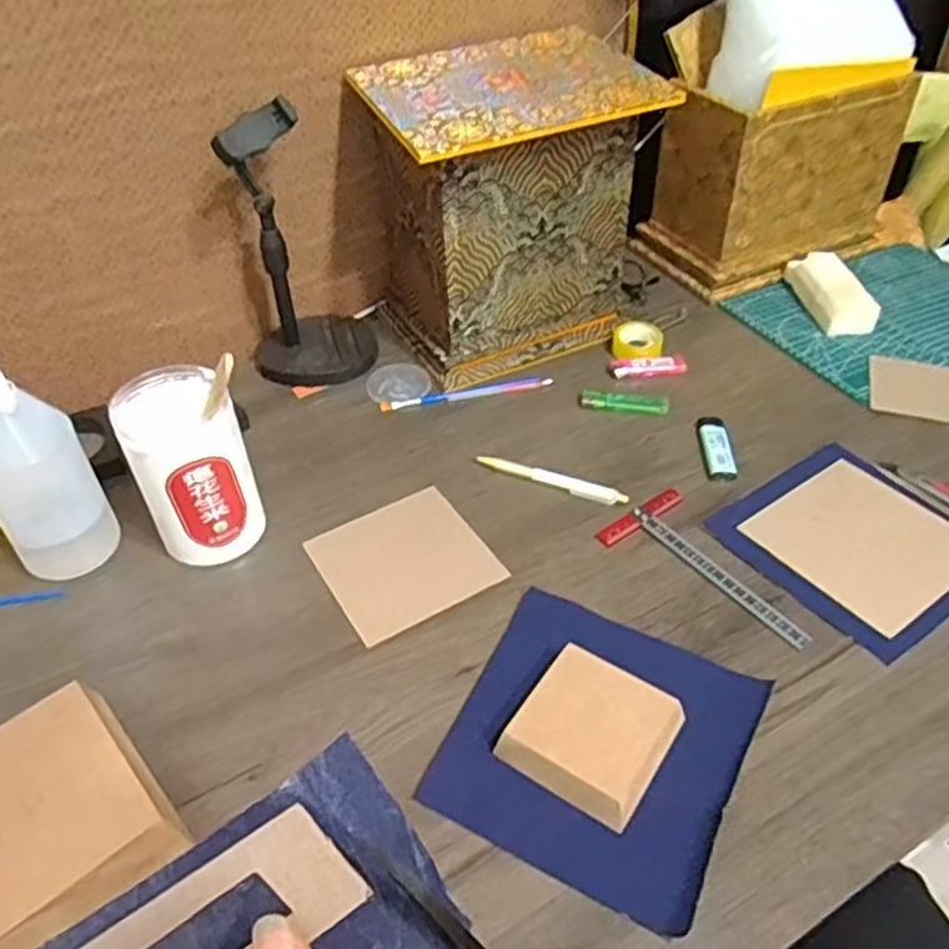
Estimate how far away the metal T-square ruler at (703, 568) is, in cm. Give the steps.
Edges: (602, 528), (811, 640)
True size ≈ 18.3 cm
Apparent size = √((811 - 602)² + (640 - 528)²) = 237 px
Focal length ≈ 790 px
Depth = focal length · true size / apparent size = 790 · 18.3 / 237 = 61.0 cm
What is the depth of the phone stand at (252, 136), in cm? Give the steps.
Edges: (240, 115), (336, 385)
True size ≈ 27.6 cm
Apparent size = √((336 - 240)² + (385 - 115)²) = 287 px
Depth = focal length · true size / apparent size = 790 · 27.6 / 287 = 76.0 cm
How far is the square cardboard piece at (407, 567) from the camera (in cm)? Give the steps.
Edges: (334, 599), (472, 528)
True size ≈ 12.4 cm
Apparent size = √((472 - 334)² + (599 - 528)²) = 155 px
Depth = focal length · true size / apparent size = 790 · 12.4 / 155 = 63.2 cm
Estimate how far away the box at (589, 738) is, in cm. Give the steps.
Edges: (528, 695), (657, 772)
True size ≈ 9.6 cm
Apparent size = √((657 - 528)² + (772 - 695)²) = 150 px
Depth = focal length · true size / apparent size = 790 · 9.6 / 150 = 50.6 cm
